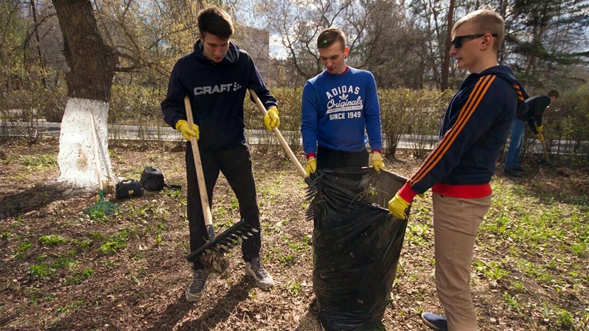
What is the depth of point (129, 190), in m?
3.887
